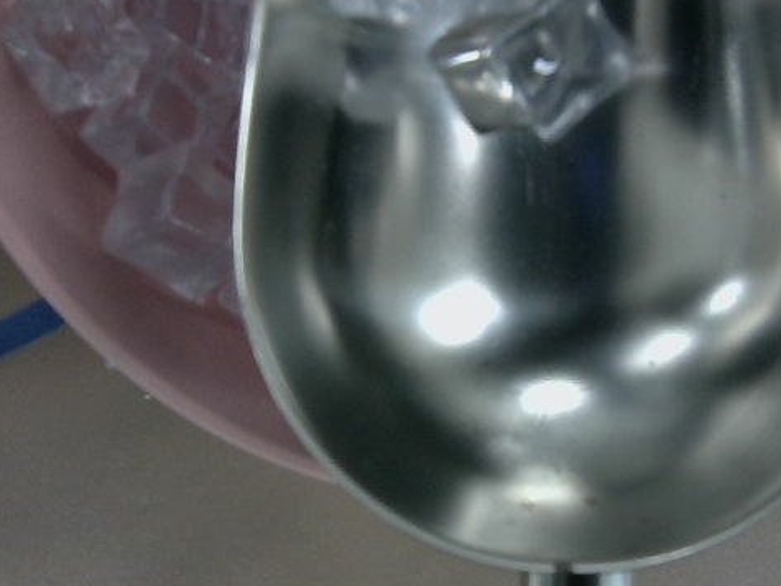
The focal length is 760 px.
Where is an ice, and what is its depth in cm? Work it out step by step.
Position in the image: (536, 69)
Edge pixels: (462, 108), (610, 26)
Span in the image = sqrt((610 - 462)^2 + (108 - 26)^2) = 169 px
Real span: about 3.2 cm
Distance = focal length * real span / span in the image = 760 * 3.2 / 169 = 14.4 cm
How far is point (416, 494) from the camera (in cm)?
12.1
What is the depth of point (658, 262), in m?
0.141
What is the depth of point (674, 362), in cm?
13.7
